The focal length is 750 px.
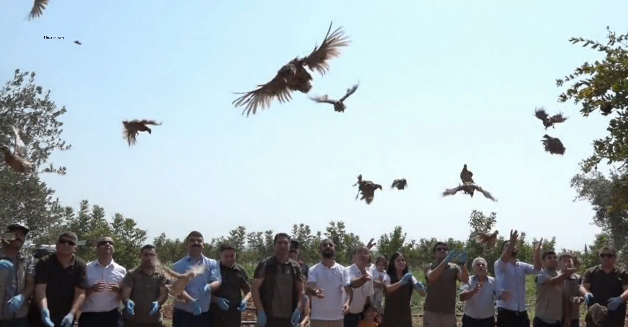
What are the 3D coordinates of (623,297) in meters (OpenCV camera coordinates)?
(3.25, 1.41, 7.85)

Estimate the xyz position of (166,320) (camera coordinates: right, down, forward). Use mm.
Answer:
(-2343, 2496, 11867)

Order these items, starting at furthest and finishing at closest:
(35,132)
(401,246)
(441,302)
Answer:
1. (401,246)
2. (35,132)
3. (441,302)

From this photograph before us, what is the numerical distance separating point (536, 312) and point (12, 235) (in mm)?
5547

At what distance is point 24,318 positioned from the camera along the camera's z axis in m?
6.65

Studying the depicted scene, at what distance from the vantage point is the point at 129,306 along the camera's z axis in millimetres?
6820

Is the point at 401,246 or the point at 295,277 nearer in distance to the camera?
the point at 295,277

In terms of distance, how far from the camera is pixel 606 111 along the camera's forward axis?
22.1 ft

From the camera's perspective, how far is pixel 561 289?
27.1 feet

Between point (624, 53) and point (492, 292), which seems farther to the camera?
point (492, 292)

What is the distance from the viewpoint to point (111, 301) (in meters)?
6.97

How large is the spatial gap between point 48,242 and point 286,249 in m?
5.42

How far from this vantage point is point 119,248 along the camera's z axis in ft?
58.0

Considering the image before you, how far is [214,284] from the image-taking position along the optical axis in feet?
23.6

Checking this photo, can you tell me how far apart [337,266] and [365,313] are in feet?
2.37

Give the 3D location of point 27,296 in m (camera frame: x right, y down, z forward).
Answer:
(-2.54, 1.18, 6.62)

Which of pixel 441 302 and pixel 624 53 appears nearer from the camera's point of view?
pixel 624 53

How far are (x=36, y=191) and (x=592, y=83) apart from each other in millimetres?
7547

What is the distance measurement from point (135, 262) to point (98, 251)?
1171cm

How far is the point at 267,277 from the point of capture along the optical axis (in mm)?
7195

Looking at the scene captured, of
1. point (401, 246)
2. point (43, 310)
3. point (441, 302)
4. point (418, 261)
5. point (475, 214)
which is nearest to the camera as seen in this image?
point (43, 310)

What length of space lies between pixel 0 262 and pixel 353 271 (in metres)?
3.44

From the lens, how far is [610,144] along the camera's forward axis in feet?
22.1
